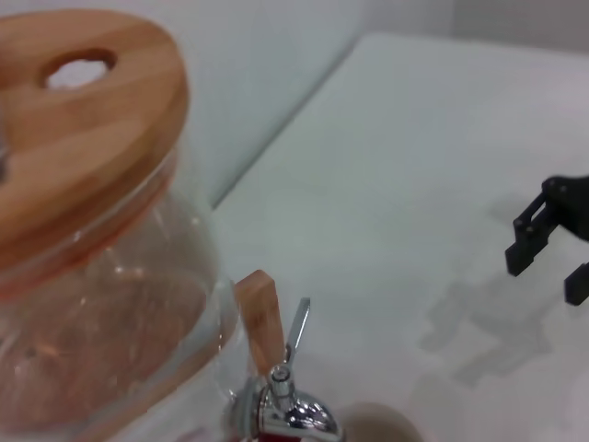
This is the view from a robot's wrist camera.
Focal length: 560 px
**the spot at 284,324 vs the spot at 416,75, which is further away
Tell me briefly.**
The spot at 416,75, I'd say.

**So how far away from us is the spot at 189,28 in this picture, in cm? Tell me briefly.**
Depth: 50.4 centimetres.

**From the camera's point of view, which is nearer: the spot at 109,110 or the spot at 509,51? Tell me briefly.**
Going with the spot at 109,110.

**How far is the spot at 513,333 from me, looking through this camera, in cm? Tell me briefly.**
44.6 centimetres.

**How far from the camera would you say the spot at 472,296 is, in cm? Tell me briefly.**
Estimated at 47.6 centimetres.

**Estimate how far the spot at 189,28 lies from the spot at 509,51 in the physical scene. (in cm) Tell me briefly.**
About 45.9 centimetres.

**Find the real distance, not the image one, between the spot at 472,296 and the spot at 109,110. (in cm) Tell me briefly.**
Approximately 37.6 centimetres.

